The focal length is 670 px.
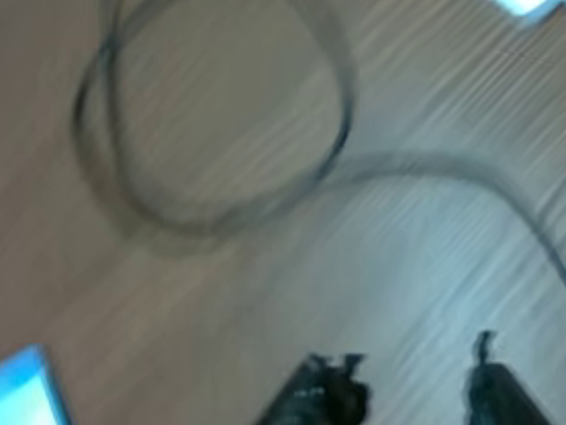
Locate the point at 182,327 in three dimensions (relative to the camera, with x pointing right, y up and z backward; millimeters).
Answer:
(-59, -71, -443)

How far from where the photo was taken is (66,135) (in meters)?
0.50

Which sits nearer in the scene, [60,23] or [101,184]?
[101,184]

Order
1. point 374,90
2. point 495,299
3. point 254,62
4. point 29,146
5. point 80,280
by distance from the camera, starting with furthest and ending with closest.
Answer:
point 29,146 → point 80,280 → point 254,62 → point 374,90 → point 495,299

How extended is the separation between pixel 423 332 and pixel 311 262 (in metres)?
0.08

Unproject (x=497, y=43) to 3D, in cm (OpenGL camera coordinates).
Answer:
(13.1, 10.3, -38.5)

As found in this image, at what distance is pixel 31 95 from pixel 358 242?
26.9 centimetres

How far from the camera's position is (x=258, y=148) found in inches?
17.25

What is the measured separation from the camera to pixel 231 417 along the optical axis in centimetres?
42.3

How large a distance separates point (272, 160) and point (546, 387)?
21.4 centimetres

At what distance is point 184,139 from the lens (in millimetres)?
460

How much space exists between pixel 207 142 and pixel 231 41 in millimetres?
70

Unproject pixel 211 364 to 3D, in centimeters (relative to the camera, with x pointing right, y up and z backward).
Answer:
(-4.1, -9.2, -43.2)

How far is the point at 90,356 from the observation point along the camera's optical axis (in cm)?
46.5

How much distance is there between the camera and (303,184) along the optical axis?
0.42m

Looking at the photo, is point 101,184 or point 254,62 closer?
point 254,62

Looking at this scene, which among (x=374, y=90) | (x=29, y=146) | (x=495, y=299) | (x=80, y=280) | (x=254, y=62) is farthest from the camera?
(x=29, y=146)

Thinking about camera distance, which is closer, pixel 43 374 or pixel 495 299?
pixel 495 299

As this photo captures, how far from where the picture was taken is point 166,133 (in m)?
0.47

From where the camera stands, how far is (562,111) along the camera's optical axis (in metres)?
0.37

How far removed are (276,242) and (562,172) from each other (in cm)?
18.0

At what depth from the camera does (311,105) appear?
0.43 meters

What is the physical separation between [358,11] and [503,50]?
0.10 m
